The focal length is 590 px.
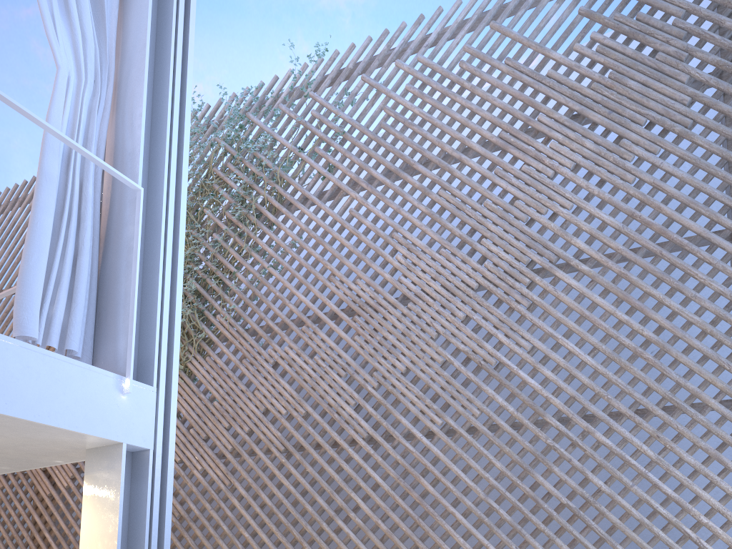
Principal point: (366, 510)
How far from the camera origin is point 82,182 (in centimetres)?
152

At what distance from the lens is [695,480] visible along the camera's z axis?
343 centimetres

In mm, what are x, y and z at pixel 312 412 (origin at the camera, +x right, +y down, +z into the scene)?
(-306, -557, 3335)

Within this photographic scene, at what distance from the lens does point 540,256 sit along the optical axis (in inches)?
114

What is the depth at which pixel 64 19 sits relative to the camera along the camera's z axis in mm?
1512

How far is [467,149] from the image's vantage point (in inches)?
127

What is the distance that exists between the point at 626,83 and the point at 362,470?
2812mm

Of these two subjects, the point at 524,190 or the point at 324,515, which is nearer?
the point at 524,190

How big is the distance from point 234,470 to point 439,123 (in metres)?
2.26

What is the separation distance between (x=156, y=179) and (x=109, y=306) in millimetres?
398

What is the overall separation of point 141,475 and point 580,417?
2.07 meters

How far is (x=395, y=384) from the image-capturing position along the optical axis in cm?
314

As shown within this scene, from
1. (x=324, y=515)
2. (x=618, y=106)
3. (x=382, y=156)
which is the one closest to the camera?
(x=618, y=106)

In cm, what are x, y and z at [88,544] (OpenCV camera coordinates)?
(-69, 8, 146)

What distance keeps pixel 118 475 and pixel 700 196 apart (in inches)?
152

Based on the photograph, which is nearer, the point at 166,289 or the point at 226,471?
the point at 166,289

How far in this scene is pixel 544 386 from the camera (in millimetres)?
2869

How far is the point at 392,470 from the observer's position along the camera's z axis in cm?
309

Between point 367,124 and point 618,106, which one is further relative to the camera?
point 367,124

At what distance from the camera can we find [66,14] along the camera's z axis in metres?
1.51

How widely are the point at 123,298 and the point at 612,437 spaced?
10.1 ft

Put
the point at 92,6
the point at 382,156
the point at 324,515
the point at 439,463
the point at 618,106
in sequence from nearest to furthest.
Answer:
the point at 92,6 < the point at 618,106 < the point at 382,156 < the point at 439,463 < the point at 324,515

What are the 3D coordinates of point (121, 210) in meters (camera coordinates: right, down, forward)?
(-0.64, -0.79, 1.54)
